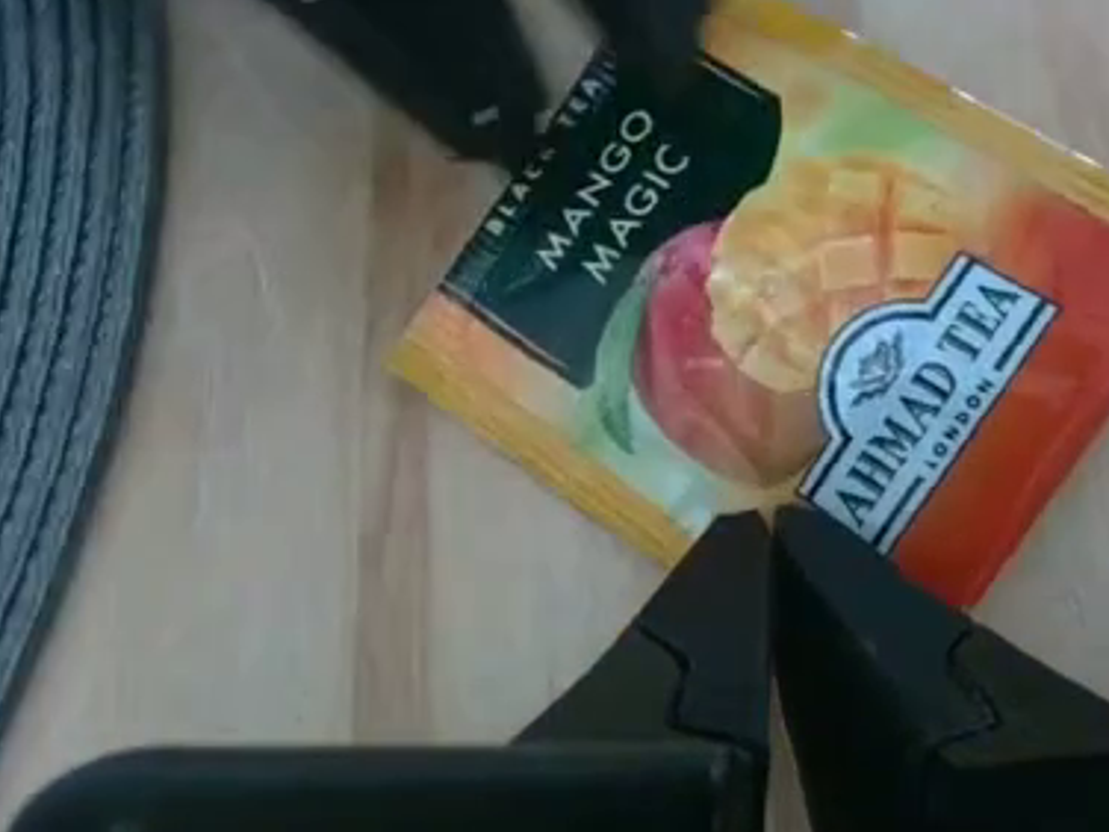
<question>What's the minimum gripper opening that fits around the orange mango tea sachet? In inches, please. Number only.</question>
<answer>2.7</answer>
